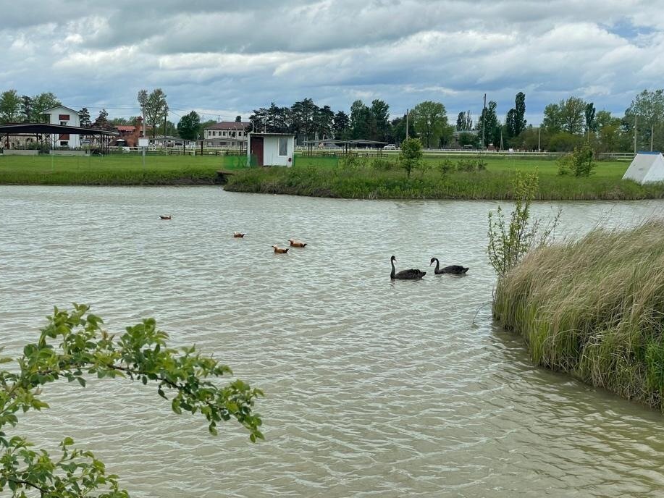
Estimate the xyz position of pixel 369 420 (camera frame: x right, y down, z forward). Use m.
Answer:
(0.43, 1.98, 8.80)

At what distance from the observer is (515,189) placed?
16.0 metres

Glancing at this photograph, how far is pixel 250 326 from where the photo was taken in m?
12.8

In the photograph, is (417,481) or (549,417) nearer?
(417,481)

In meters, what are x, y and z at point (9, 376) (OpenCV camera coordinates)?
(-1.68, 0.66, 3.96)

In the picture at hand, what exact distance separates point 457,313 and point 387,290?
2.37 meters

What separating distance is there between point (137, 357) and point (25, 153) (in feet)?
267

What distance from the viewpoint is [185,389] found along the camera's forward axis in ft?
12.1

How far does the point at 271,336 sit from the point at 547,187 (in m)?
34.4

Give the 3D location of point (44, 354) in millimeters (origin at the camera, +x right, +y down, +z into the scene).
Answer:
(-1403, 514, 3708)

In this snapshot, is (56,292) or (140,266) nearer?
(56,292)

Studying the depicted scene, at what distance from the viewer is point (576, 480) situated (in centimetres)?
746

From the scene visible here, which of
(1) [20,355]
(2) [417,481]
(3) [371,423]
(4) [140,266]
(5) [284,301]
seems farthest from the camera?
(4) [140,266]

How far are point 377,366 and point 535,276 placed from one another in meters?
3.24

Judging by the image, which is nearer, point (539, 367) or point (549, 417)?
point (549, 417)

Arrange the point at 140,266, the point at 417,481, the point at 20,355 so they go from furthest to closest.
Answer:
the point at 140,266 → the point at 20,355 → the point at 417,481

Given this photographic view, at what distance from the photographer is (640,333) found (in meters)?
9.55

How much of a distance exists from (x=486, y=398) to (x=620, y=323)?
1916 mm

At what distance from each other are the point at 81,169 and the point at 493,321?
150ft

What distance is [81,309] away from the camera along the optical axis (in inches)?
148

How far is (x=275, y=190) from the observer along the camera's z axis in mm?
46010

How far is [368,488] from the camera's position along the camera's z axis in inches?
283

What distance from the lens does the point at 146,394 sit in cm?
948
